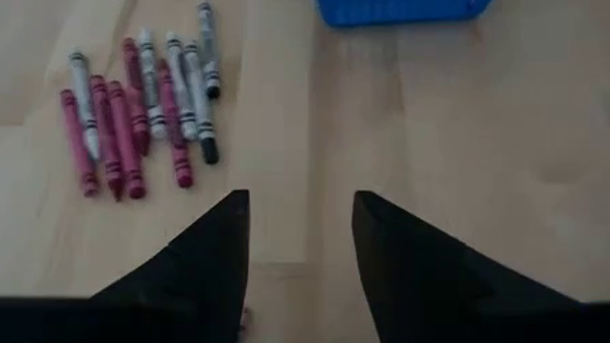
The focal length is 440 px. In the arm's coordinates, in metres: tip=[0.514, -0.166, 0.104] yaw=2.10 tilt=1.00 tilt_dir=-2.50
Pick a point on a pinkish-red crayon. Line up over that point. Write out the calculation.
Pinkish-red crayon: at (112, 161)
Where the gripper would land: (330, 318)
Offset right in the picture: about -0.110 m
Offset up in the picture: about 0.083 m
Picture right, in the arm's axes = (cos(yaw), sin(yaw)) = (cos(2.10), sin(2.10)) = (-0.505, 0.863)
Picture up, in the arm's axes = (-sin(yaw), cos(yaw)) = (-0.863, -0.505)
Move = offset right * picture right + offset up * picture up = -0.110 * (-0.505, 0.863) + 0.083 * (-0.863, -0.505) = (-0.016, -0.137) m
Goal = tip + move = (0.514, -0.166) + (-0.016, -0.137) = (0.498, -0.303) m
Length of the move = sqrt((-0.016)^2 + (-0.137)^2) = 0.138 m
Lined up before the move (within 0.02 m)? 0.138 >= 0.02, so no
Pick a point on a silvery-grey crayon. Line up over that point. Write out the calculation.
Silvery-grey crayon: at (78, 62)
Where the gripper would land: (330, 318)
Offset right in the picture: about -0.148 m
Offset up in the picture: about 0.162 m
Picture right, in the arm's axes = (cos(yaw), sin(yaw)) = (cos(2.10), sin(2.10)) = (-0.505, 0.863)
Picture up, in the arm's axes = (-sin(yaw), cos(yaw)) = (-0.863, -0.505)
Move = offset right * picture right + offset up * picture up = -0.148 * (-0.505, 0.863) + 0.162 * (-0.863, -0.505) = (-0.065, -0.210) m
Goal = tip + move = (0.514, -0.166) + (-0.065, -0.210) = (0.449, -0.376) m
Length of the move = sqrt((-0.065)^2 + (-0.210)^2) = 0.220 m
Lined up before the move (within 0.02 m)? 0.220 >= 0.02, so no
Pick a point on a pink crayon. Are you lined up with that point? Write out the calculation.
Pink crayon: at (85, 166)
Where the gripper would land: (330, 318)
Offset right in the picture: about -0.126 m
Offset up in the picture: about 0.083 m
Picture right, in the arm's axes = (cos(yaw), sin(yaw)) = (cos(2.10), sin(2.10)) = (-0.505, 0.863)
Picture up, in the arm's axes = (-sin(yaw), cos(yaw)) = (-0.863, -0.505)
Move = offset right * picture right + offset up * picture up = -0.126 * (-0.505, 0.863) + 0.083 * (-0.863, -0.505) = (-0.008, -0.151) m
Goal = tip + move = (0.514, -0.166) + (-0.008, -0.151) = (0.506, -0.317) m
Length of the move = sqrt((-0.008)^2 + (-0.151)^2) = 0.151 m
Lined up (within 0.02 m)? 0.151 >= 0.02, so no
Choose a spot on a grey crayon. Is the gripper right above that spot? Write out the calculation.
Grey crayon: at (175, 48)
Where the gripper would land: (330, 318)
Offset right in the picture: about -0.081 m
Offset up in the picture: about 0.160 m
Picture right, in the arm's axes = (cos(yaw), sin(yaw)) = (cos(2.10), sin(2.10)) = (-0.505, 0.863)
Picture up, in the arm's axes = (-sin(yaw), cos(yaw)) = (-0.863, -0.505)
Move = offset right * picture right + offset up * picture up = -0.081 * (-0.505, 0.863) + 0.160 * (-0.863, -0.505) = (-0.097, -0.151) m
Goal = tip + move = (0.514, -0.166) + (-0.097, -0.151) = (0.417, -0.317) m
Length of the move = sqrt((-0.097)^2 + (-0.151)^2) = 0.179 m
Lined up (within 0.02 m)? 0.179 >= 0.02, so no
